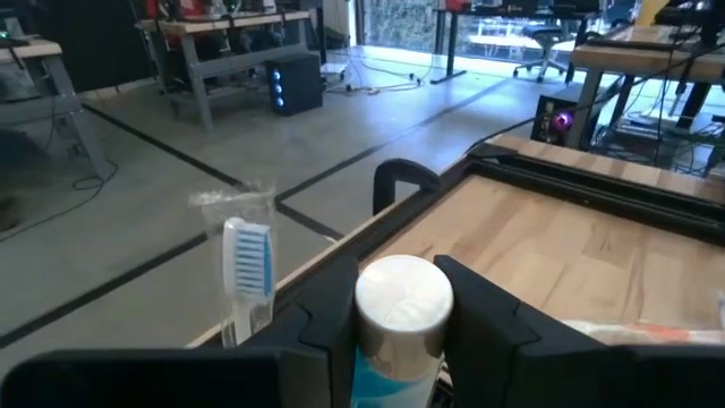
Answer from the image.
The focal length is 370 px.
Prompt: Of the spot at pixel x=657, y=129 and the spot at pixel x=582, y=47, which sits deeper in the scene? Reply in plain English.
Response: Given the spot at pixel x=657, y=129 and the spot at pixel x=582, y=47, the farther one from the lens is the spot at pixel x=657, y=129.

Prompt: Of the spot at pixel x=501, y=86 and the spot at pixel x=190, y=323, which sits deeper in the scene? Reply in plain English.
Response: Given the spot at pixel x=501, y=86 and the spot at pixel x=190, y=323, the farther one from the lens is the spot at pixel x=501, y=86.

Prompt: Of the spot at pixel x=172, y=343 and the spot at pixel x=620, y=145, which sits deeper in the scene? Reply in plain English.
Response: Given the spot at pixel x=172, y=343 and the spot at pixel x=620, y=145, the farther one from the lens is the spot at pixel x=620, y=145.

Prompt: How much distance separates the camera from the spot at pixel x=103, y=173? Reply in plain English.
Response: The range from the camera to the spot at pixel x=103, y=173 is 8.2 feet.

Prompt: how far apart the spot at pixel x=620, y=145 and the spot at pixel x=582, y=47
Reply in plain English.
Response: The 3D distance between the spot at pixel x=620, y=145 and the spot at pixel x=582, y=47 comes to 3.0 feet.

